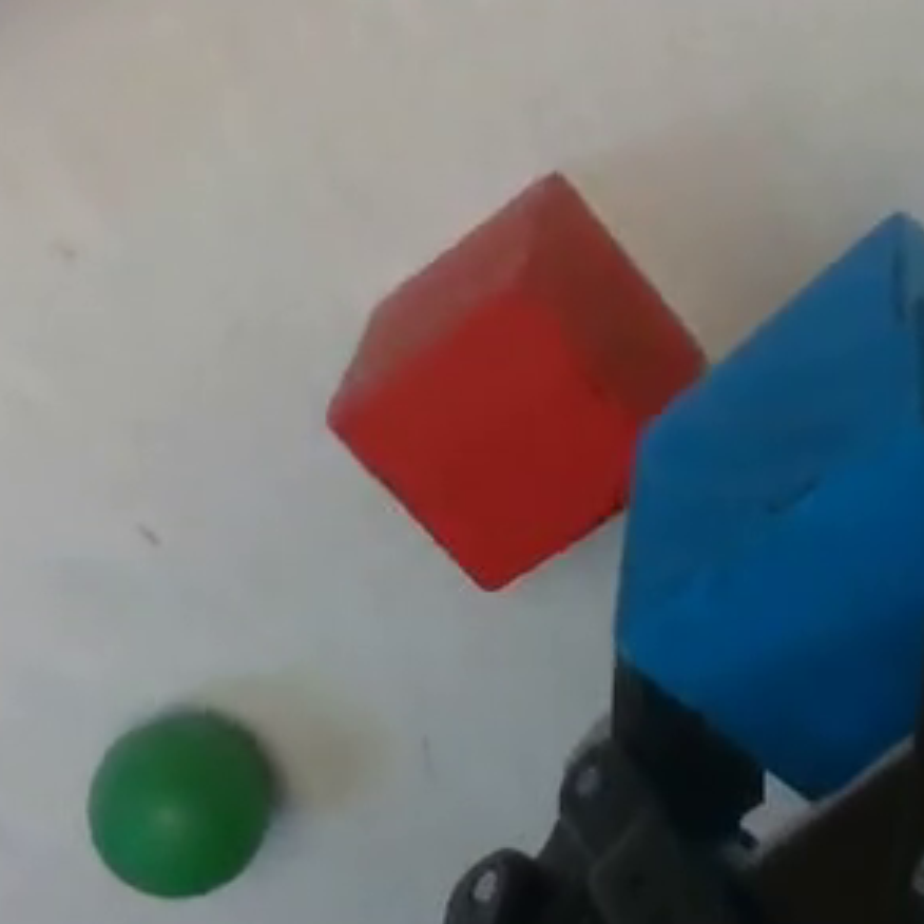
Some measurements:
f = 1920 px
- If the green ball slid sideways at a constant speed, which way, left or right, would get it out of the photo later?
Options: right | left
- right
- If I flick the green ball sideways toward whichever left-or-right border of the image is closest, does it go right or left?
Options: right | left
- left
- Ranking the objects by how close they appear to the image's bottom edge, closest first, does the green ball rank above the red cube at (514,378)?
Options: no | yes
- yes
